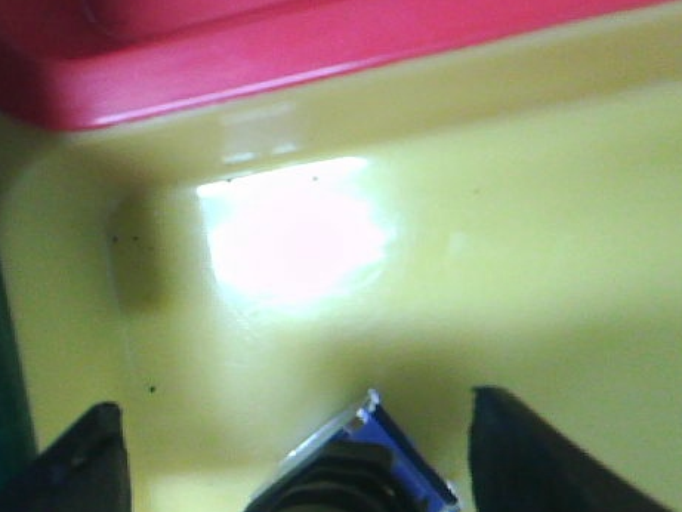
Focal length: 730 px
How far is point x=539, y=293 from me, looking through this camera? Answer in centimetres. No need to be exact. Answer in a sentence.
From the lens, point x=539, y=293 is about 17 cm away.
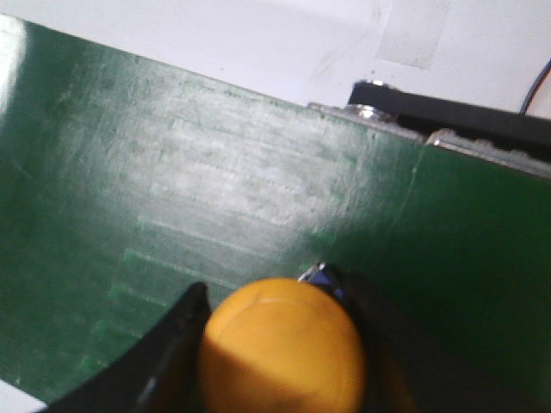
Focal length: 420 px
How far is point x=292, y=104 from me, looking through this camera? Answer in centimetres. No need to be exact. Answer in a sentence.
From the lens, point x=292, y=104 is about 18 cm away.
